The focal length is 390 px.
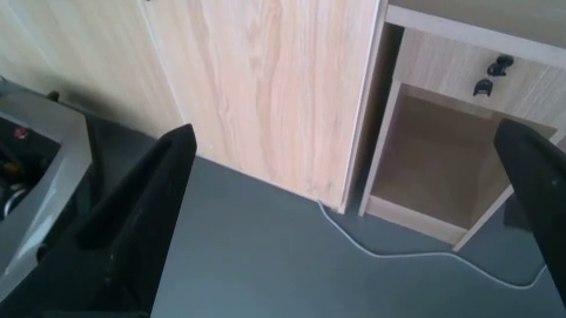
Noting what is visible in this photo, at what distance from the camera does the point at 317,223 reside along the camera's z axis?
1.062 m

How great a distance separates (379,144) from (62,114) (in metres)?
0.773

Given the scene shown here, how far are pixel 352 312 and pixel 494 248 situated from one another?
1.394 ft

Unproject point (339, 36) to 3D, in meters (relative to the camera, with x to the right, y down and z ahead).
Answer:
(0.087, -0.186, 0.588)

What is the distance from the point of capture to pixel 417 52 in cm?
56.4

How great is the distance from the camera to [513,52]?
1.603 feet

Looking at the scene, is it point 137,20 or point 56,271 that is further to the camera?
point 137,20

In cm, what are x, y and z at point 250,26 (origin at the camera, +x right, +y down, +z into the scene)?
(-5.3, -22.0, 64.7)

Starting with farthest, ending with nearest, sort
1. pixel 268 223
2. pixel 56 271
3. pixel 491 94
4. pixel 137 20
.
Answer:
pixel 268 223 > pixel 137 20 > pixel 491 94 > pixel 56 271

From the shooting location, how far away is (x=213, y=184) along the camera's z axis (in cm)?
112.5

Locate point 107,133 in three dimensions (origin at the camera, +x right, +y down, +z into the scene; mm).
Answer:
(-532, -78, 1216)

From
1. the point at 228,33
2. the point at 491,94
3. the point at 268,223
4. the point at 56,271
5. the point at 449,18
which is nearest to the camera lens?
the point at 56,271

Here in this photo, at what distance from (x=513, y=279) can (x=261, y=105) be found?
78.2 cm

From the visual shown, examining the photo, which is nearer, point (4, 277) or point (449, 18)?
point (449, 18)

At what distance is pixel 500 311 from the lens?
0.936m

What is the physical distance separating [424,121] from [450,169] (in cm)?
16.1

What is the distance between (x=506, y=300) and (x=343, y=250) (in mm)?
424

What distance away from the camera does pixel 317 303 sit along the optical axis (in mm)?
952

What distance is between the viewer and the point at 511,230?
1.034m

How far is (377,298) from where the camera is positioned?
0.958m

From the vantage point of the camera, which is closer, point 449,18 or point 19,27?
point 449,18

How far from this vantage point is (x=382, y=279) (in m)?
0.981

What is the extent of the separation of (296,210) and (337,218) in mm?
115
